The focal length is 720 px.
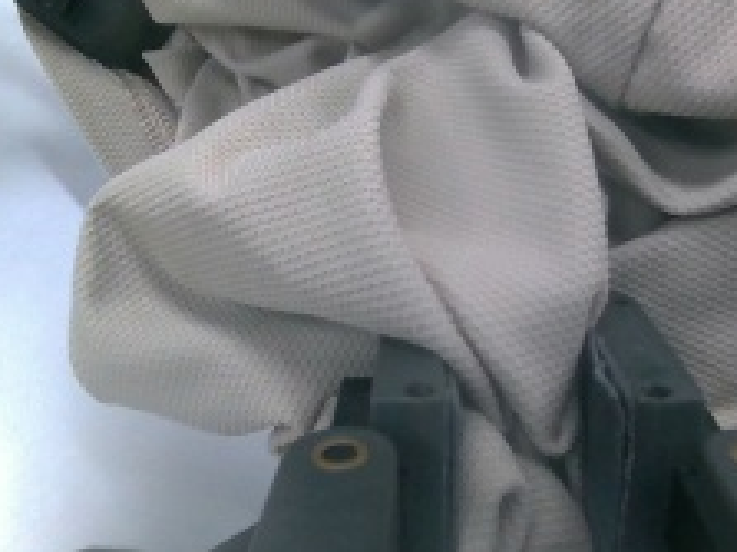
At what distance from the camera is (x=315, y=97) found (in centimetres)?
10.6

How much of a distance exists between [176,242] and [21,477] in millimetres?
84

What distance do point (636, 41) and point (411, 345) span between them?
47 mm

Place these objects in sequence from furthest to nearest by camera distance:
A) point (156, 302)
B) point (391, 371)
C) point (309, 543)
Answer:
point (156, 302) > point (391, 371) > point (309, 543)

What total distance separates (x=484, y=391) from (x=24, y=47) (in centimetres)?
20.7

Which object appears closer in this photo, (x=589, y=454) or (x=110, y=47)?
(x=589, y=454)

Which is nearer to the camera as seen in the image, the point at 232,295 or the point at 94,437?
the point at 232,295

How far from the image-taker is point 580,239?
8.7 centimetres

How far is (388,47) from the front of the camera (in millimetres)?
116

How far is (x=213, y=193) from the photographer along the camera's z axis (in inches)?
3.63

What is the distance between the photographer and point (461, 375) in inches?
3.43

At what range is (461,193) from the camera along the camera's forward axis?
3.70 inches

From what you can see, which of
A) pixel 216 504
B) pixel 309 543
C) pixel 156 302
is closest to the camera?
pixel 309 543

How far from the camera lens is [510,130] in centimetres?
9.2

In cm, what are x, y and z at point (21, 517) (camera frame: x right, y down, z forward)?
(-6.7, 4.7, 14.6)

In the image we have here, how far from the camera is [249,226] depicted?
0.090 m

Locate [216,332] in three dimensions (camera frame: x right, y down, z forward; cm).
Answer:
(-2.0, 0.8, 10.0)

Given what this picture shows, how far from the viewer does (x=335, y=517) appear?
6.3cm

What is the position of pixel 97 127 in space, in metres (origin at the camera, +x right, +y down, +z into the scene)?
(-0.061, -0.034, 0.172)

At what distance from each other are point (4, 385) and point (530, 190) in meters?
0.129

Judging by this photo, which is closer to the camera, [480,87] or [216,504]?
[480,87]

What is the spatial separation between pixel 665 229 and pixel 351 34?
2.43 inches
